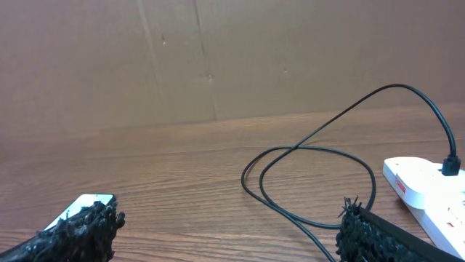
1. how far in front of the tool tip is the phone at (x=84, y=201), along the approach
About 0.245 meters.
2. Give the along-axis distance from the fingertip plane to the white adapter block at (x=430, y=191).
About 0.135 meters.
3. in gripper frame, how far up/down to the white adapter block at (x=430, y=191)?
Down 0.097 meters.
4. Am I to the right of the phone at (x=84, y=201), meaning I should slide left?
Yes.
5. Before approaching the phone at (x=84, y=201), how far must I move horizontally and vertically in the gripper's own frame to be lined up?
Left 0.256 meters, down 0.211 meters.
